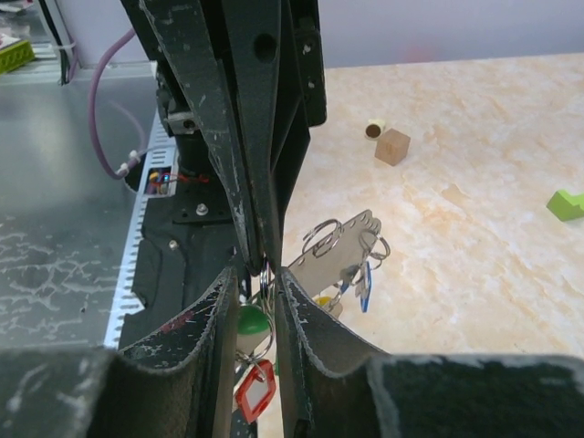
From the viewpoint of this photo, the spot at pixel (526,140) is 54.7 cm away.
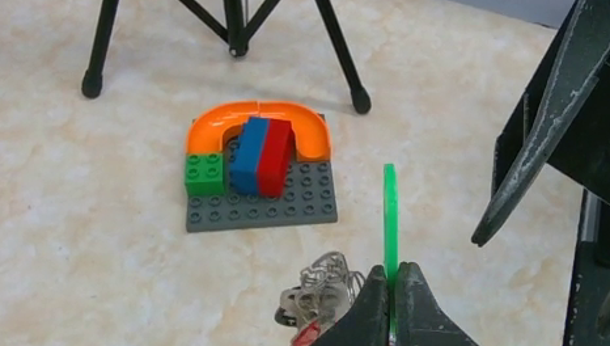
From the viewpoint of this photo, the spot at pixel (117,237) is 49.7 cm away.
